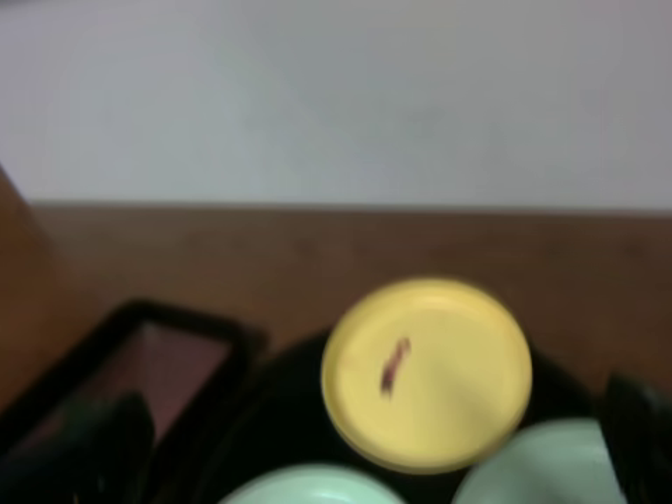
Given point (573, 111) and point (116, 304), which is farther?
point (116, 304)

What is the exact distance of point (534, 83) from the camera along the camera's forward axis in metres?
0.507

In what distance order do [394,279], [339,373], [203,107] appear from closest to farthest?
[339,373]
[394,279]
[203,107]

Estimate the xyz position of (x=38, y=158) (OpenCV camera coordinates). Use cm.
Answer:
(-57.5, -18.0, 90.9)

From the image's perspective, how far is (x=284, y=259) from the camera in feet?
2.085

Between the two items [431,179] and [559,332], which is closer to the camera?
[559,332]

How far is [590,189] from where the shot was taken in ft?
1.825

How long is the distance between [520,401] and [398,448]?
10.6 cm

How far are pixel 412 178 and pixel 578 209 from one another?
22.5 centimetres

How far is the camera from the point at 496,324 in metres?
0.418

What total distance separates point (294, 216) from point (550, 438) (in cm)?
49.4

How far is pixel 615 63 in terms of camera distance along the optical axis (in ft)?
1.530

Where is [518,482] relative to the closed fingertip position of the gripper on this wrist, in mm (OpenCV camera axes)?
(129, 135, 229)

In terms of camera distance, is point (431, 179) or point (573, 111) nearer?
point (573, 111)

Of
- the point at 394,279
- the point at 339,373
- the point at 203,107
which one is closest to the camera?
the point at 339,373

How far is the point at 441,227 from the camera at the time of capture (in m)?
0.616

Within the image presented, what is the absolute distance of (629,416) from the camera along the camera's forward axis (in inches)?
3.22

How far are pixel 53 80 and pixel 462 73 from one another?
0.662 meters

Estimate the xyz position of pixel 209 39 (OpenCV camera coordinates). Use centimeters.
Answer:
(-17.1, -28.7, 62.2)

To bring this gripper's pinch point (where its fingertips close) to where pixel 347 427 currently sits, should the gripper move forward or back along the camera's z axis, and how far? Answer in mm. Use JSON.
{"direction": "forward", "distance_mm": 290}

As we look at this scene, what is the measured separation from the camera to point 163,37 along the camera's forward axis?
64.5 cm

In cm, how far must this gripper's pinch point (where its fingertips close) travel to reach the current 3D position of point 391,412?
32.1

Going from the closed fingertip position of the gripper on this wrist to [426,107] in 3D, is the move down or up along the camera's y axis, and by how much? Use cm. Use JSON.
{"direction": "up", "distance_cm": 21.8}

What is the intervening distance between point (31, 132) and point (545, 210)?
0.901m

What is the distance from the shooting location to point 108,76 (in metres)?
0.723

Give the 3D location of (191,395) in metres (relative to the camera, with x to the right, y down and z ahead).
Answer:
(-0.146, 0.146, 0.470)

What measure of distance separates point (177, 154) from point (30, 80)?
0.278 m
